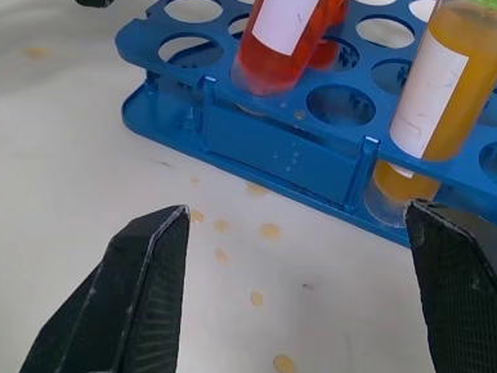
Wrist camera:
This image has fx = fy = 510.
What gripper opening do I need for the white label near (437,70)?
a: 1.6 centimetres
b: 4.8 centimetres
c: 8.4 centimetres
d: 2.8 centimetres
a
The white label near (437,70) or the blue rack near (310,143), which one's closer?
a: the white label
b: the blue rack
a
